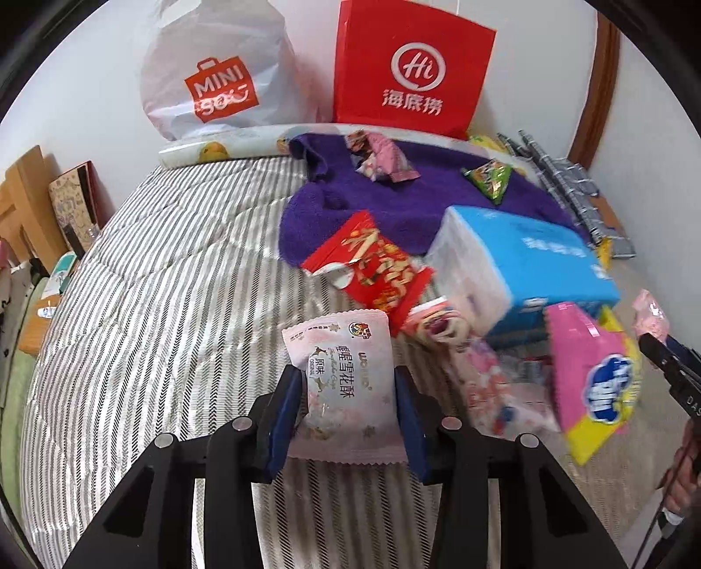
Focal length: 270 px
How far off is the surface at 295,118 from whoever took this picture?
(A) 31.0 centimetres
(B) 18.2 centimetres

(A)

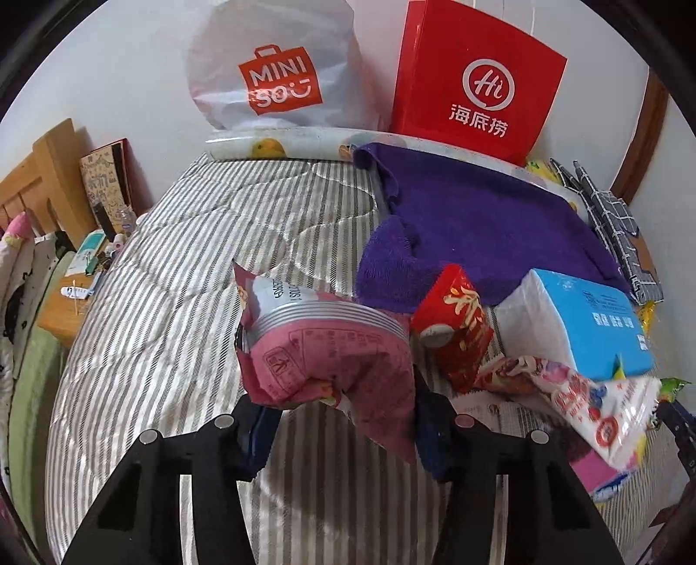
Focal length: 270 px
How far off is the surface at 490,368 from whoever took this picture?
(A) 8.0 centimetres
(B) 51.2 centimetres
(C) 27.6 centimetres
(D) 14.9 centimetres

(D)

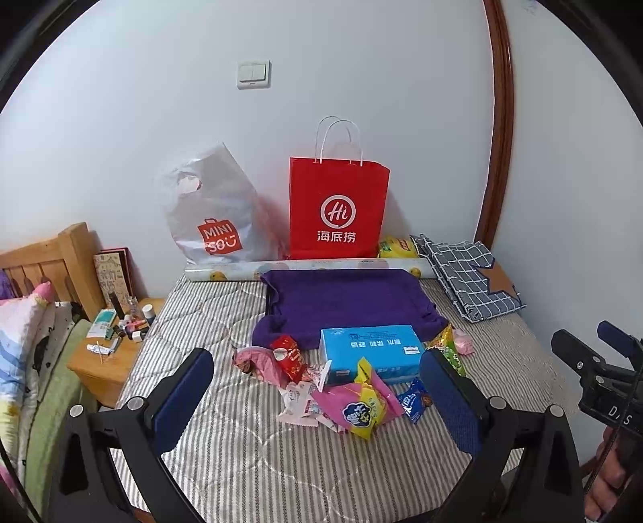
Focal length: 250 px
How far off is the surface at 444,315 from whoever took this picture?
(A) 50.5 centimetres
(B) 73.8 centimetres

(A)

